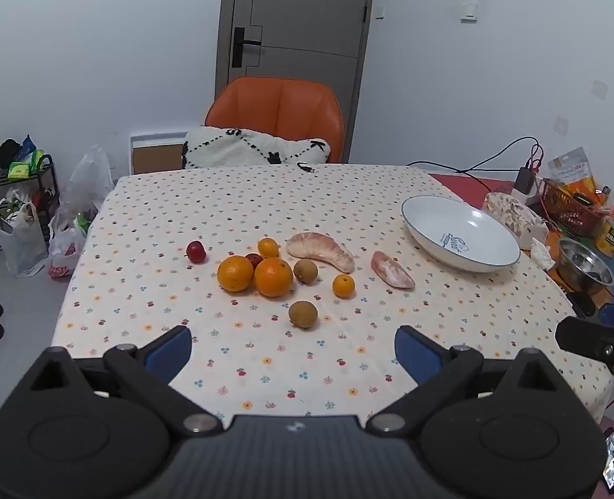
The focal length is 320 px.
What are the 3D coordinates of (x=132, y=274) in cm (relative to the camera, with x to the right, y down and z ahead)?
(-20.5, 2.9, 33.9)

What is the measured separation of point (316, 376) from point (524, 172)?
80.2cm

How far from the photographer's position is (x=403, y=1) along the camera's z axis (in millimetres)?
1289

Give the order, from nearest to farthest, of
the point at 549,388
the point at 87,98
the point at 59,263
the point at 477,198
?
the point at 549,388 → the point at 477,198 → the point at 59,263 → the point at 87,98

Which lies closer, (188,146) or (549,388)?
(549,388)

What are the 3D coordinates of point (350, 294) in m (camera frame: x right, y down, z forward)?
(0.048, 0.050, 0.352)

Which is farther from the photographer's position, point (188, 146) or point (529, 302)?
point (188, 146)

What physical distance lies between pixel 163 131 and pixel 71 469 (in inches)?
74.35

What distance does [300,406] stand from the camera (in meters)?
0.238

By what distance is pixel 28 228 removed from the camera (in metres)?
1.155

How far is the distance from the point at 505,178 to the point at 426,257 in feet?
2.771

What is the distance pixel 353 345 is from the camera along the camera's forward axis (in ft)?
0.980

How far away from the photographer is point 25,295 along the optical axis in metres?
1.157

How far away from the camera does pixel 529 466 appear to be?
0.038m

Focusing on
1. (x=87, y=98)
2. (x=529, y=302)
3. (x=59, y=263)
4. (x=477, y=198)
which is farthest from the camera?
(x=87, y=98)

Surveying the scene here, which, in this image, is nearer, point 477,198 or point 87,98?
point 477,198

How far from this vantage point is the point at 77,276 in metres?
0.317

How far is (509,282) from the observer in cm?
41.9

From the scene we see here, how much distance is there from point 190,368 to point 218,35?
1.754 meters

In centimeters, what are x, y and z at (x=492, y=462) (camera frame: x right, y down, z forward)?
(3.5, 3.9, 4.2)

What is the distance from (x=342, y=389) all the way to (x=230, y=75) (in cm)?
175.4

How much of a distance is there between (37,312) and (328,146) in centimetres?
147.7

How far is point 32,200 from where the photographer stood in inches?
50.02
